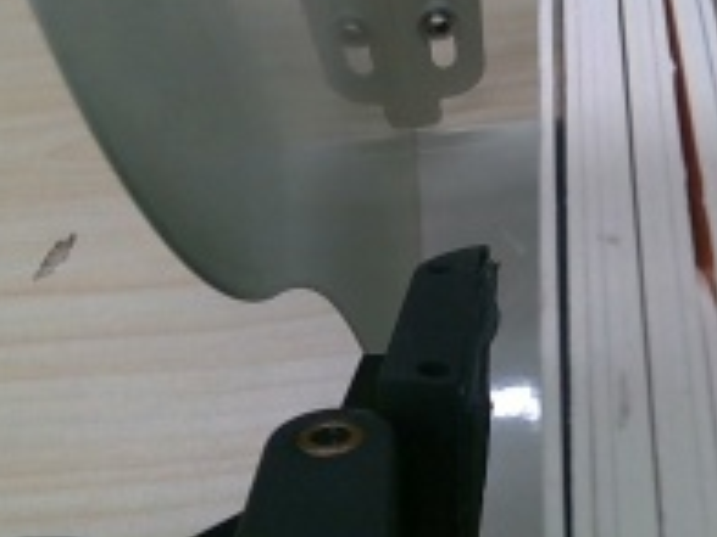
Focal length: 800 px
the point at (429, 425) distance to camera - 7.8 centimetres.
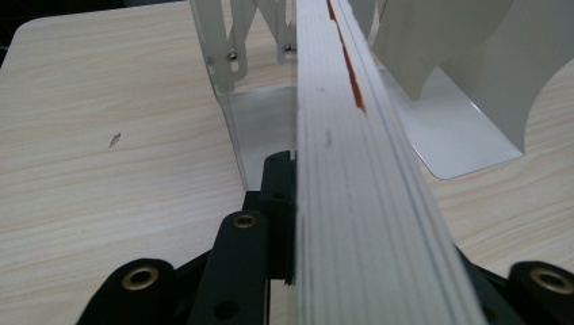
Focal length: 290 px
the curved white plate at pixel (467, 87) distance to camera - 27.8 centimetres.
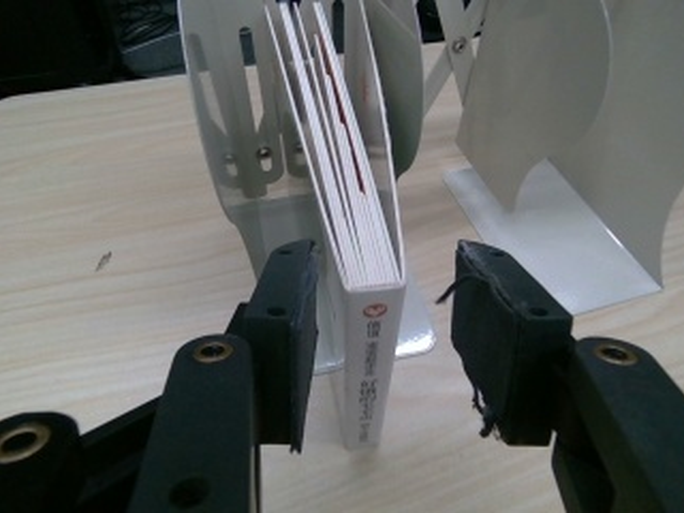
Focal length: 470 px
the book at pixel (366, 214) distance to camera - 13.7 centimetres.
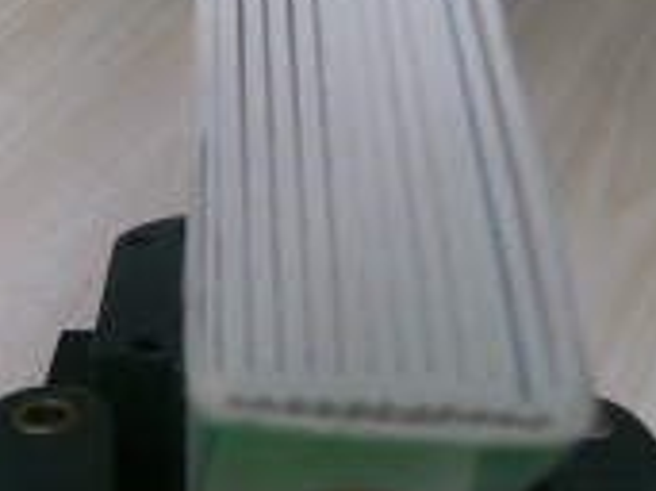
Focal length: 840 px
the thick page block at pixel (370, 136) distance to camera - 5.4 centimetres.
